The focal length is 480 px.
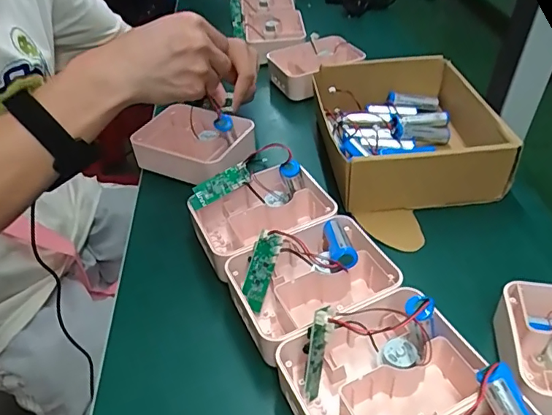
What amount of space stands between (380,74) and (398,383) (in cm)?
40.9

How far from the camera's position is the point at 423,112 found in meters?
0.623

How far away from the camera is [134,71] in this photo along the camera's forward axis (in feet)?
1.358

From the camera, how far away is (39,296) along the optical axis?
621 millimetres

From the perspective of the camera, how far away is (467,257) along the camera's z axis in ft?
1.536

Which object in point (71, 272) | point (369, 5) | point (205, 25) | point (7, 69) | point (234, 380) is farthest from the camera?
point (369, 5)

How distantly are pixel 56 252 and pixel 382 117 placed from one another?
470mm

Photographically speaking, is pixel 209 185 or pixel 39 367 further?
pixel 39 367

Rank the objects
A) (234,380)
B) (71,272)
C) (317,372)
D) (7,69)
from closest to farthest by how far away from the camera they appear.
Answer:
1. (317,372)
2. (234,380)
3. (7,69)
4. (71,272)

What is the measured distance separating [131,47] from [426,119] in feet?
1.220

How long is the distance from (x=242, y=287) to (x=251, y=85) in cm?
28.5

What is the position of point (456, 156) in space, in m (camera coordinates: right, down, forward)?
(0.178, -0.050, 0.473)

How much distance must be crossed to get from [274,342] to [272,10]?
2.368 feet

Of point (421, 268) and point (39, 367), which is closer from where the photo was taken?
point (421, 268)

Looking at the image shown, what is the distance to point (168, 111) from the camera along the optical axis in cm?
60.6

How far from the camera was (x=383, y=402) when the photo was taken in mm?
352

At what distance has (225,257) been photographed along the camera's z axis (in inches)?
16.50

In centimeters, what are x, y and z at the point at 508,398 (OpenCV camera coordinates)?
(14.2, 11.6, 29.3)

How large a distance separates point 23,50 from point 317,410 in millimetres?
553

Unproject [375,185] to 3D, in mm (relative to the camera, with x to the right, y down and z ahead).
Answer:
(101, -23, 489)

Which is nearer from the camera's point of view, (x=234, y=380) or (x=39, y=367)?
(x=234, y=380)

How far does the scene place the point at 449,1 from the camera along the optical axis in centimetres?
104.4

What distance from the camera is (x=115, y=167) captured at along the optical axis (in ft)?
2.663
